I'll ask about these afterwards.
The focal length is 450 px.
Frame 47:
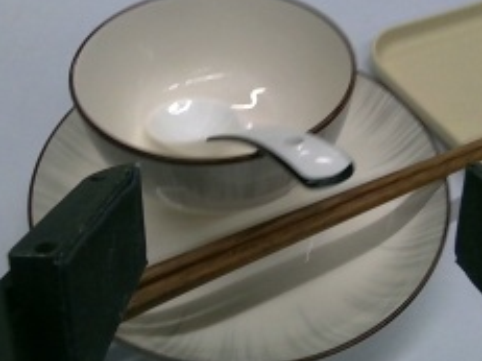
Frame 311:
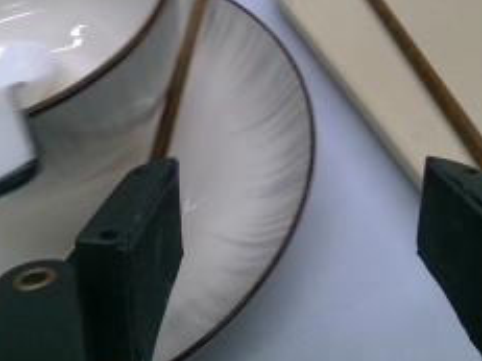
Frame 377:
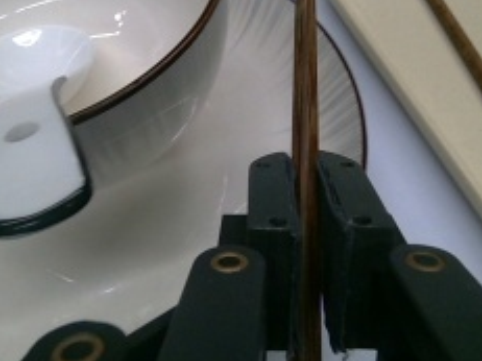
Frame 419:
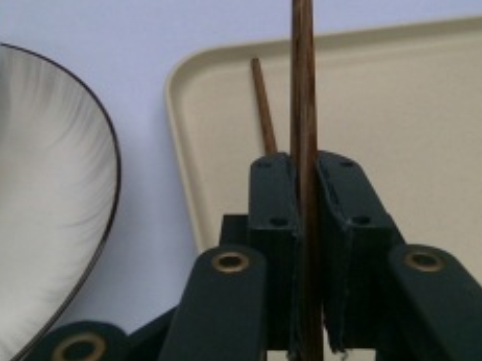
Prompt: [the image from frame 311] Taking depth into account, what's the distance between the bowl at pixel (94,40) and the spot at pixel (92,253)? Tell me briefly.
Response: approx 0.130 metres

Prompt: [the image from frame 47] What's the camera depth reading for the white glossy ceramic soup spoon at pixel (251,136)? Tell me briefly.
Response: Depth: 0.148 metres.

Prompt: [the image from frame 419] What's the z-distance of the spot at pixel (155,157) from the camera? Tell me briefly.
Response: Close to 0.217 metres.

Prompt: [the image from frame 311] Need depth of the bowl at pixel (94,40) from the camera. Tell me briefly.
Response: It's roughly 0.176 metres from the lens.

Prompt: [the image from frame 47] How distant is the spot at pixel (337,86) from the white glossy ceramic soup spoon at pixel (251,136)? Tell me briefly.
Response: Close to 0.064 metres.

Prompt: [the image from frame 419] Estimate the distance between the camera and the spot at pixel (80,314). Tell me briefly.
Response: That's 0.173 metres.

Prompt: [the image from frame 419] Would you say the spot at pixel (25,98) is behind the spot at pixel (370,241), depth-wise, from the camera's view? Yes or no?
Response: yes

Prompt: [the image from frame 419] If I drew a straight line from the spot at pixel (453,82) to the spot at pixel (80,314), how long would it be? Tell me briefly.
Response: Around 0.228 metres.

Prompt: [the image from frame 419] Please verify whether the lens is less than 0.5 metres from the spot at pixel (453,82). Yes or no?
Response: yes

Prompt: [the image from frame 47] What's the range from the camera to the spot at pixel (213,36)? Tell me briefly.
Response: 0.226 metres from the camera.

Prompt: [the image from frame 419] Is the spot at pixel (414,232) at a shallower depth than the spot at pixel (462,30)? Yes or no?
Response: yes

